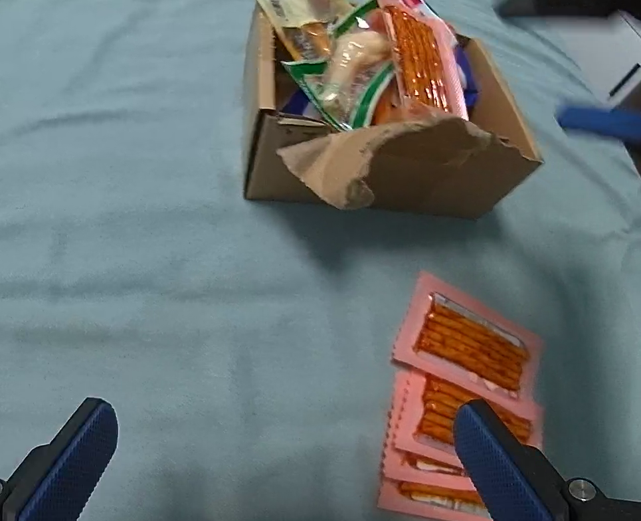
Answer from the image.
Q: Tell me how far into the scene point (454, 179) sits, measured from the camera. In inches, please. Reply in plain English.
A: I'd estimate 9.5 inches.
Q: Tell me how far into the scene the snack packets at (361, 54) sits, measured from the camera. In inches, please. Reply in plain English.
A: I'd estimate 8.7 inches.
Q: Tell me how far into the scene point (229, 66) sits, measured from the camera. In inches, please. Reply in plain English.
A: I'd estimate 11.4 inches.
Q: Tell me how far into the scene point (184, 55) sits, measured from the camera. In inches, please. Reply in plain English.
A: I'd estimate 11.1 inches.
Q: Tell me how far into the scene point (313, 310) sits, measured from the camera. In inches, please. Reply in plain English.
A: I'd estimate 9.0 inches.
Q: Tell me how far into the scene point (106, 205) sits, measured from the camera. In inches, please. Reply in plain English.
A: I'd estimate 8.5 inches.
